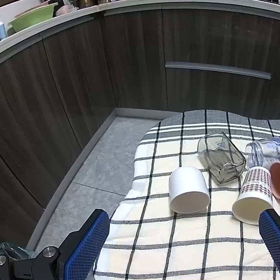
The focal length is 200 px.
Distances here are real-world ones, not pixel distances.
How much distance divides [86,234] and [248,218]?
0.305 m

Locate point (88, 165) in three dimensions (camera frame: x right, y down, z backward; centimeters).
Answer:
(-32.3, 14.7, -118.2)

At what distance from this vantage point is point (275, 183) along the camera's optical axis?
32.1 cm

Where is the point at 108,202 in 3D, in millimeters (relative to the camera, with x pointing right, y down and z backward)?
(-167, 311, -961)

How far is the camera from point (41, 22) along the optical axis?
25.74 inches

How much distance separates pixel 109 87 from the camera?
4.324 ft

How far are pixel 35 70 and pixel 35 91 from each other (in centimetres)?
9.1

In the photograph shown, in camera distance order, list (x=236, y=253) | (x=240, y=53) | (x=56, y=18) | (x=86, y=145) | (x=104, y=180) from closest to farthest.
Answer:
(x=236, y=253) < (x=56, y=18) < (x=240, y=53) < (x=104, y=180) < (x=86, y=145)

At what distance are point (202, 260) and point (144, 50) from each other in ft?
3.553

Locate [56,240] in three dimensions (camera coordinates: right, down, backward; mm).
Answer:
(-443, 476, -839)

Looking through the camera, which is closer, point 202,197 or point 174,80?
point 202,197

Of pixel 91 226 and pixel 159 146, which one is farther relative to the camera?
pixel 159 146

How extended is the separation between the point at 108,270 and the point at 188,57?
1036 mm

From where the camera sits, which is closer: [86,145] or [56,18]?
[56,18]

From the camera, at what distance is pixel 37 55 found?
0.713 metres

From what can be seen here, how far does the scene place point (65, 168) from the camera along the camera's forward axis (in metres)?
1.022

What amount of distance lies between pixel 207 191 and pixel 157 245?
125mm

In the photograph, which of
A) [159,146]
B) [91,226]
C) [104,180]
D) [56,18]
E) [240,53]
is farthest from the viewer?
[104,180]

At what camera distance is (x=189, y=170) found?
1.087 ft

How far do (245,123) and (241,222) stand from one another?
0.993 feet

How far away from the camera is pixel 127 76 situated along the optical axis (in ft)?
4.055

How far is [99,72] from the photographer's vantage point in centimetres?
117.5

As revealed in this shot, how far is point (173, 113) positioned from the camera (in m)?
1.286
